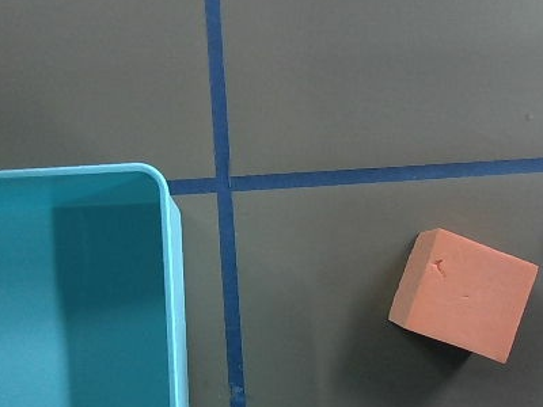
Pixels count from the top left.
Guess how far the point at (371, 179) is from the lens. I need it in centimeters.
41.4
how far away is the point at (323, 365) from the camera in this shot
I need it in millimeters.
405
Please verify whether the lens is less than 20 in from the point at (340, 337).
Yes.
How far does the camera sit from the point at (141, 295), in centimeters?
40.7
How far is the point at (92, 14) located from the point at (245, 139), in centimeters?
12.6
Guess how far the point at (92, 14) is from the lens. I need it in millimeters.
423
